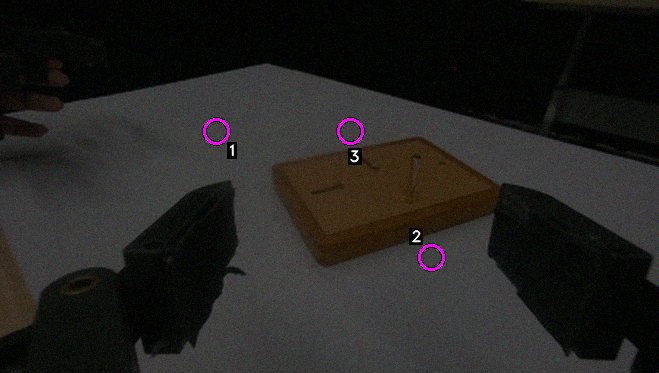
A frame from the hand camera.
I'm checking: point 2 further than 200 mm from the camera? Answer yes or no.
yes
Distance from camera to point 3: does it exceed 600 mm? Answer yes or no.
no
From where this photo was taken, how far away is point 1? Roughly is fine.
430 mm
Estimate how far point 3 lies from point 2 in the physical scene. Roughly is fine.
232 mm
